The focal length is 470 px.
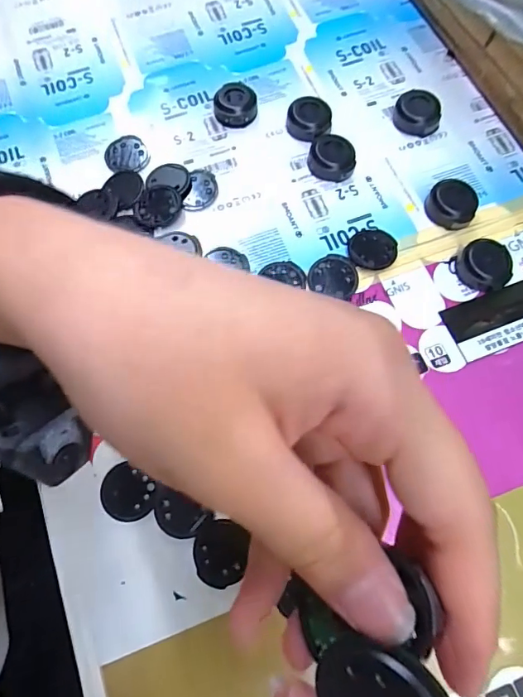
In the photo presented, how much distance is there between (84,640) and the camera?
22.1cm

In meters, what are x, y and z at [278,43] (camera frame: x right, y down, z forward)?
(0.013, -0.229, 0.355)

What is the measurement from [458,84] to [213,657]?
15.24 inches

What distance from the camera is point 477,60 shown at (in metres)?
0.326

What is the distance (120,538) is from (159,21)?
0.375m

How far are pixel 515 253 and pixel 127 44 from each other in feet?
1.047

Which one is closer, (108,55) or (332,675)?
(332,675)

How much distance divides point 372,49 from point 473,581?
1.234 feet

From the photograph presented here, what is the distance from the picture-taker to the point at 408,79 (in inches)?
13.43

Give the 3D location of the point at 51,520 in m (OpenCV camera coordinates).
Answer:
(-0.104, 0.085, 0.234)

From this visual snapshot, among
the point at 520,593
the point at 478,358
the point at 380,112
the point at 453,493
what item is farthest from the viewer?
the point at 380,112

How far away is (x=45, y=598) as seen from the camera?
27.2cm

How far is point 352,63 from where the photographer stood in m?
0.347

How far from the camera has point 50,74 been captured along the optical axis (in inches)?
13.83

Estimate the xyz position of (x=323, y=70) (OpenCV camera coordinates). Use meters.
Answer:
(0.046, -0.204, 0.348)

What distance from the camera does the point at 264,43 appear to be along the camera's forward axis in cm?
35.9

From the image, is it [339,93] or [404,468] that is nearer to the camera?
[404,468]

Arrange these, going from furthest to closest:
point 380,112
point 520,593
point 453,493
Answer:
point 380,112 → point 520,593 → point 453,493

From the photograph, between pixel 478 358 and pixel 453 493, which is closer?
pixel 453 493

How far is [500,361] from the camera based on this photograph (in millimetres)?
268

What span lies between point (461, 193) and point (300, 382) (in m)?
0.253

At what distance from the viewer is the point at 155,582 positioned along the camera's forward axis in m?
0.230

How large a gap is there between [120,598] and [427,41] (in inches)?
16.47
